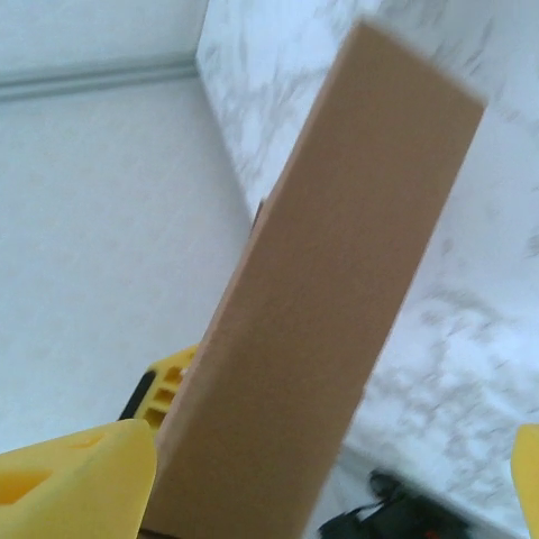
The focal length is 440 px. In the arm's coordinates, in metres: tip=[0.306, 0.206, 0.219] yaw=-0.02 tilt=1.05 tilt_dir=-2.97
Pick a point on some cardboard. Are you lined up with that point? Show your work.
Cardboard: pixel (249, 438)
Where the gripper would land, going straight down: right of the picture
Offset right in the picture ≈ -0.035 m
Offset up in the picture ≈ -0.035 m
Picture right, in the arm's axes = (cos(yaw), sin(yaw)) = (cos(-0.02), sin(-0.02)) = (1.000, -0.020)
Picture up, in the arm's axes = (-sin(yaw), cos(yaw)) = (0.020, 1.000)
Move = offset right × picture right + offset up × picture up = -0.035 × (1.000, -0.020) + (-0.035) × (0.020, 1.000) = (-0.036, -0.034) m
Goal = tip + move = (0.306, 0.206) + (-0.036, -0.034) = (0.270, 0.172) m
Length of the move = √((-0.036)² + (-0.034)²) = 0.050 m
Lined up (within 0.02 m)? 0.050 ≥ 0.02, so no
